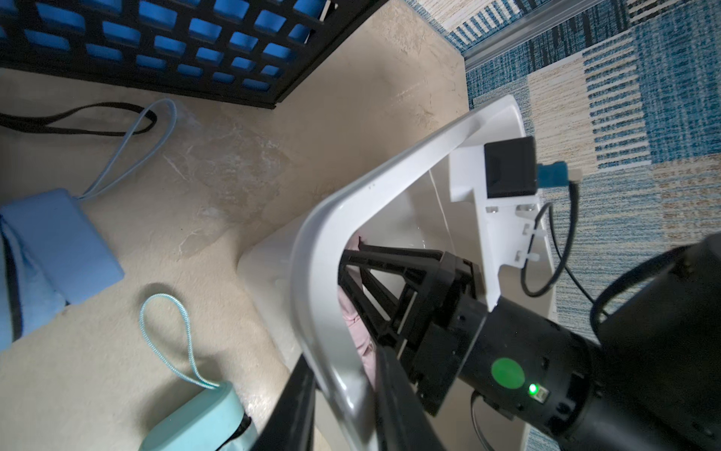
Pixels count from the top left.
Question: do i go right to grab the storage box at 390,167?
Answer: Yes.

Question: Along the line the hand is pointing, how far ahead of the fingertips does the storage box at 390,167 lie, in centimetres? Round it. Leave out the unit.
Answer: 5

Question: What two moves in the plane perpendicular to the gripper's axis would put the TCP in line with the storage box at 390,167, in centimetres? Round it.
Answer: right by 2 and up by 6

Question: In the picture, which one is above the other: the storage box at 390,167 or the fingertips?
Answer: The storage box at 390,167.

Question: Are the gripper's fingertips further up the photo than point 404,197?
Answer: No.

